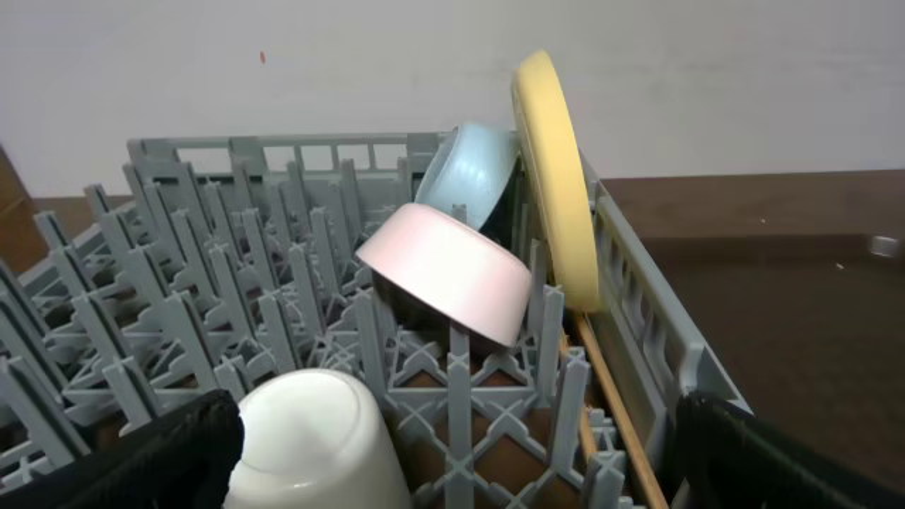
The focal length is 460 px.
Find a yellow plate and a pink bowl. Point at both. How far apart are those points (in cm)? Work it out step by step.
Yellow plate: at (539, 101), depth ≈ 25.9 cm
Pink bowl: at (426, 252), depth ≈ 25.6 cm
Gap in the image plane ≈ 10.7 cm
Depth gap = 25.9 - 25.6 = 0.3 cm
Distance = √(gap in the image plane² + depth gap²) = √(10.7² + 0.3²) = 10.7 cm
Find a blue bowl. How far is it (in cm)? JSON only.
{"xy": [470, 168], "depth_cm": 37.7}
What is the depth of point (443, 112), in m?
0.569
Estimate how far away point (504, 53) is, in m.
0.537
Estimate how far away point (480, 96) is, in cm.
56.1
